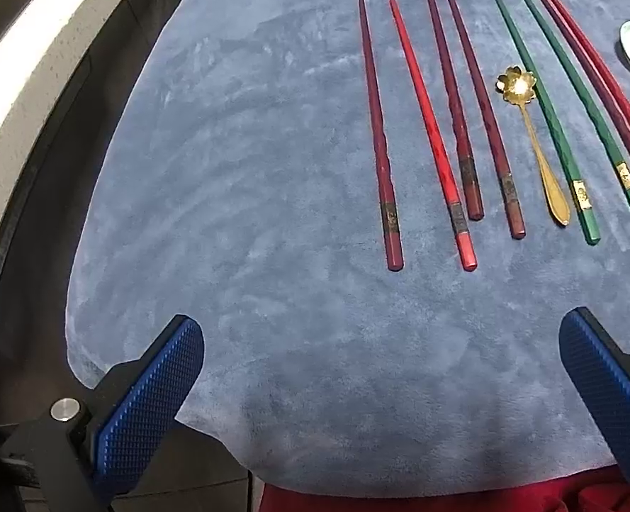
From the camera, how far is the spot at (546, 211) (mm)?
Roughly 225 millimetres

Tell me how far into the scene the spot at (443, 390) sits, measured from the camera. (in mm)
Roughly 204 millimetres

Please determine how far apart the spot at (443, 390) and the spot at (339, 510) are. (in mm)
Roughly 95 millimetres

What's the straight distance from the spot at (370, 123) over to the spot at (625, 408) (mm)?
Roughly 237 millimetres

I want the one farther from the camera, the spot at (370, 123) or the spot at (438, 270).
The spot at (370, 123)

Quick one: depth of the spot at (339, 510) (mm)?
Roughly 218 millimetres

Assess if the spot at (625, 408) is at a larger distance from the camera than the spot at (468, 415).
No

